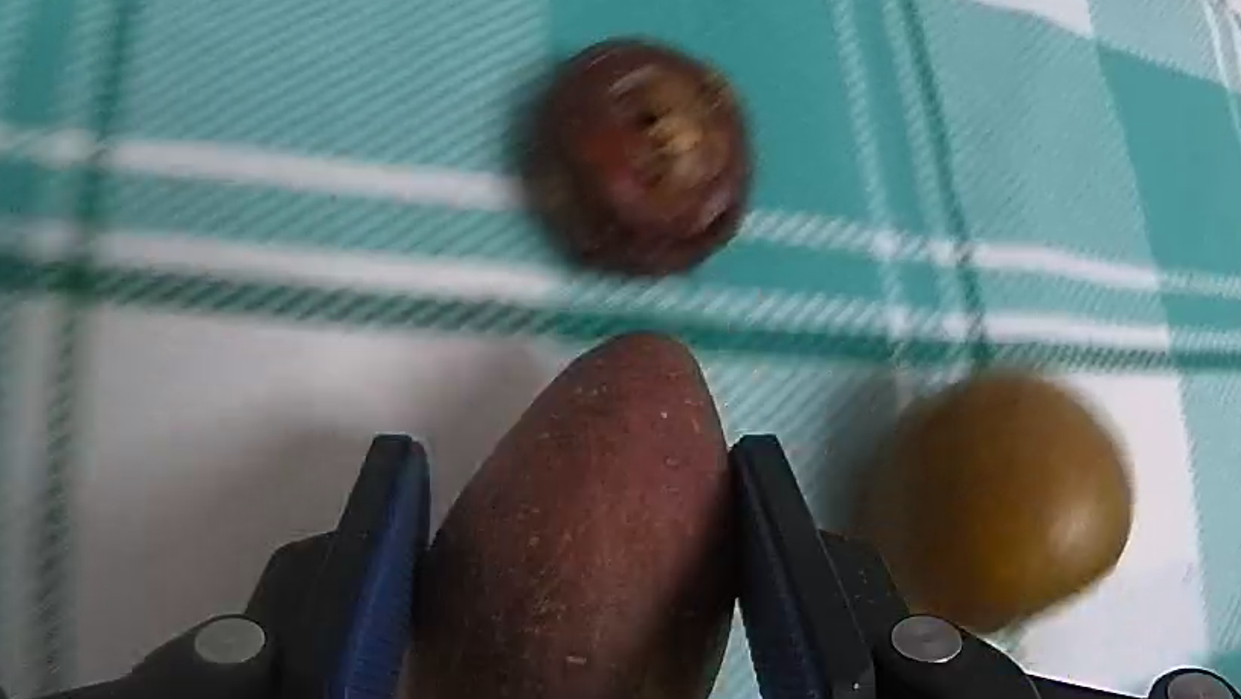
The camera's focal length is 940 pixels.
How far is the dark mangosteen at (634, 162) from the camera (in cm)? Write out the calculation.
Real size ≈ 4.1 cm
Endpoints: (634, 38), (634, 277)
Size in the image = 277 - 38 = 239 px
Depth = focal length × real size / size in the image = 940 × 4.1 / 239 = 16.1 cm
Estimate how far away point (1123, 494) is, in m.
0.13
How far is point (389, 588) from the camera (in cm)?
8.9
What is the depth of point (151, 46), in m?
0.15
